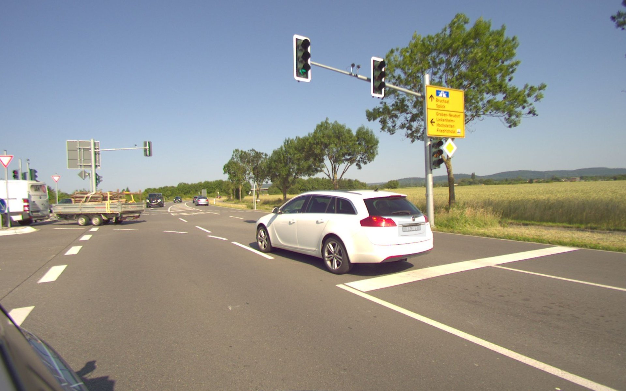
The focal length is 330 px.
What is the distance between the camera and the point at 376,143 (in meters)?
34.0

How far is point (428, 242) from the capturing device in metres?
4.80

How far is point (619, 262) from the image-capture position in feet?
20.9

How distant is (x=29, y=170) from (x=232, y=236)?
2242cm

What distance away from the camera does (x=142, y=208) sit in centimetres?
1640

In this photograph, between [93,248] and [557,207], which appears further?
[557,207]

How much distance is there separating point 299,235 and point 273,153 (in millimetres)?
38533

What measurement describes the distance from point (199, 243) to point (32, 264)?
390cm

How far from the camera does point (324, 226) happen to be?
5993mm

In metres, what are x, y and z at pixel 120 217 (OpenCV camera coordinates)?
(-9.07, 1.08, 15.76)

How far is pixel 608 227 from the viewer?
1372cm

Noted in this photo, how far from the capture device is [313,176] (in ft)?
167

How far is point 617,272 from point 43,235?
17.0 meters

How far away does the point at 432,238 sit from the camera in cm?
488

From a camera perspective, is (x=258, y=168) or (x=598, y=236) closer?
(x=598, y=236)

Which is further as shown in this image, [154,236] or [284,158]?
[284,158]

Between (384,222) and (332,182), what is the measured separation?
30270 millimetres

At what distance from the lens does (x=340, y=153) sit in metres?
32.0

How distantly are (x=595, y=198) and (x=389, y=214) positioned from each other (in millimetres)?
24136

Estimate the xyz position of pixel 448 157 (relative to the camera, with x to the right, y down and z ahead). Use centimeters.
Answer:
(581, -147, 1345)

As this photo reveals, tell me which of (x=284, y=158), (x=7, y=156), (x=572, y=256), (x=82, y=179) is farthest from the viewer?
(x=284, y=158)

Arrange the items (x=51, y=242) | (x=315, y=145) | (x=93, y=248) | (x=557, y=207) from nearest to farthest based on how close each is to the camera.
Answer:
(x=93, y=248) → (x=51, y=242) → (x=557, y=207) → (x=315, y=145)

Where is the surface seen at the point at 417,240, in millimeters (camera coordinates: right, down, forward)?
(1599, 652, 4766)
